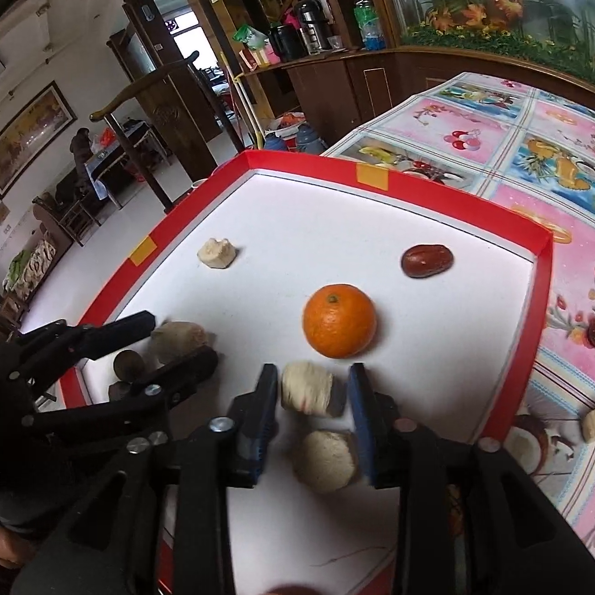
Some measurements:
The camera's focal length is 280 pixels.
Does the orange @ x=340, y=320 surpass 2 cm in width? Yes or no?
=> yes
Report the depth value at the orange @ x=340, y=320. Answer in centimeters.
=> 11.3
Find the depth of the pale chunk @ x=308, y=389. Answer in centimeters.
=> 10.5
